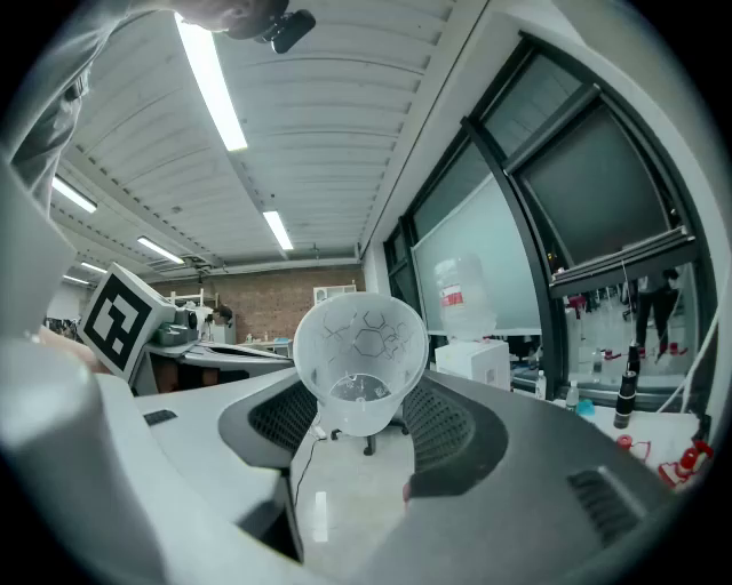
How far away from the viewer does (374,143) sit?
1622 mm

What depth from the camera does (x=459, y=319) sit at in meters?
0.811

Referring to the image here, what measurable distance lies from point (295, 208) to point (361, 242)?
5.779 ft

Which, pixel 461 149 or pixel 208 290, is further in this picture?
pixel 208 290

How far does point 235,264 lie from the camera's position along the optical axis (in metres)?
3.760

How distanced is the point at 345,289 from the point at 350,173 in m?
2.612

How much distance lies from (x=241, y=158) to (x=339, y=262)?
117.52 inches

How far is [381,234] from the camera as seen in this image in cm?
326.6

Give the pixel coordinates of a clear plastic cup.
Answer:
(360, 359)

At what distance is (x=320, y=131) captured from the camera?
1.382 meters

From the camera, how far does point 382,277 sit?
344.5 centimetres

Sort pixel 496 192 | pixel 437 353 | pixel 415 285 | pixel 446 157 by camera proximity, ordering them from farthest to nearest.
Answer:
pixel 415 285
pixel 446 157
pixel 496 192
pixel 437 353

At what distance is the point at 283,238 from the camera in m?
2.692

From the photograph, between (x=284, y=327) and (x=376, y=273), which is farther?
(x=284, y=327)

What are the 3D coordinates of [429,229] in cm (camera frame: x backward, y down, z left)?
(-215.5, -78.6, -87.1)

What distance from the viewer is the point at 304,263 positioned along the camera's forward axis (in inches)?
157.27

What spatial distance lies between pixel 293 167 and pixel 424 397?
2.450 m

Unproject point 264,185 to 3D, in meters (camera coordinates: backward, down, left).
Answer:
(-1.926, -1.372, 1.333)
